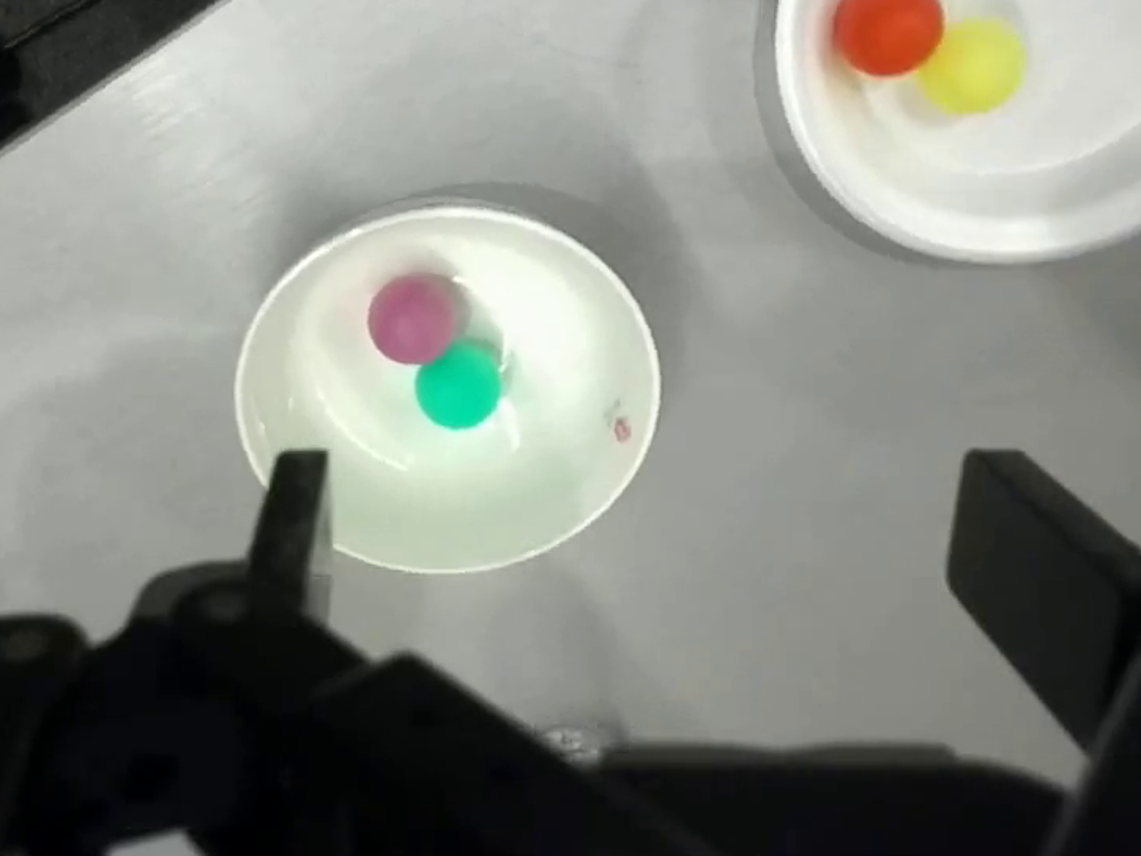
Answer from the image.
Input: If I poke the right side of the yellow ball at (971, 68), as seen in the image, does it move closer to the pink ball at (415, 317)?
Output: yes
Input: Suppose the green ball at (457, 385) stays put and the yellow ball at (971, 68) gets nudged away from it. Seen from the camera, does the yellow ball at (971, 68) slide left or right?
Output: right
Input: Which direction, right or left, must x grow across the image so that the green ball at (457, 385) gets a smaller x than the orange-red ball at (886, 24)?
Output: right
Input: Which side edge, right or left, could the orange-red ball at (886, 24) reach with the shorter sideways trip?
Output: right
